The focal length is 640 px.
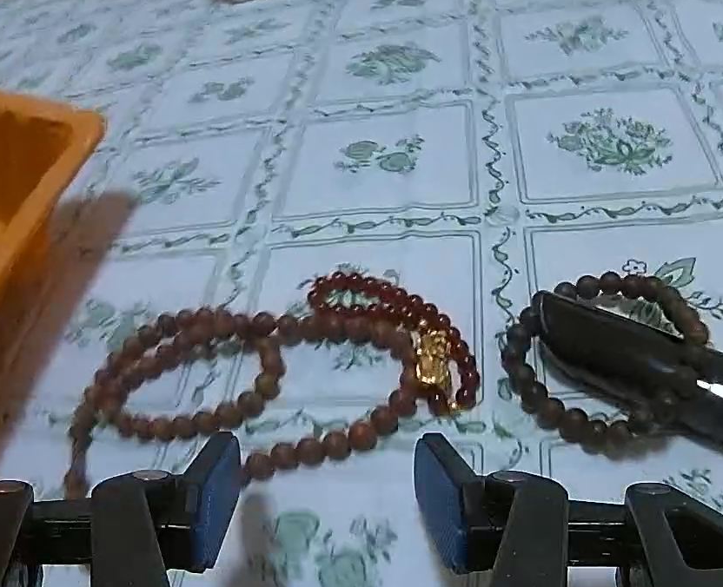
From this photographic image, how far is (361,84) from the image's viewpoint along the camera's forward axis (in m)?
0.323

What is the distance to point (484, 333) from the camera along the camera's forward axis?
0.671 feet

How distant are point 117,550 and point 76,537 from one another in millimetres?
16

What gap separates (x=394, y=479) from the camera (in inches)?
6.91

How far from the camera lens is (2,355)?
0.795 ft

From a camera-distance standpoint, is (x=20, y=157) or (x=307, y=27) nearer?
(x=20, y=157)

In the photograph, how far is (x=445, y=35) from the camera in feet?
1.125

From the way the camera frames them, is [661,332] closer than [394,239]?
Yes

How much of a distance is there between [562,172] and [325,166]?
0.102 metres

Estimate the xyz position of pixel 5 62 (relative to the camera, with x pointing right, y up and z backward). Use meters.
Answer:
(-0.328, 0.216, -0.512)

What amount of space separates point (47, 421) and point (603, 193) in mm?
224

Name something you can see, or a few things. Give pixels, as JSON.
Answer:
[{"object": "dark bead bracelet", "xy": [587, 430]}, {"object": "brown-red bead necklace", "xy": [260, 379]}]

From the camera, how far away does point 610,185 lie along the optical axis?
23.8 centimetres

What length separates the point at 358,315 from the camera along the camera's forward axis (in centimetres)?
21.8

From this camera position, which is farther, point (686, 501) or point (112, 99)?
point (112, 99)

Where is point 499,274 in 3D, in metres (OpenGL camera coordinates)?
(0.047, 0.006, -0.220)

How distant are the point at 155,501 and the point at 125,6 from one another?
565mm

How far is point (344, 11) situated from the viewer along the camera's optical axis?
399mm
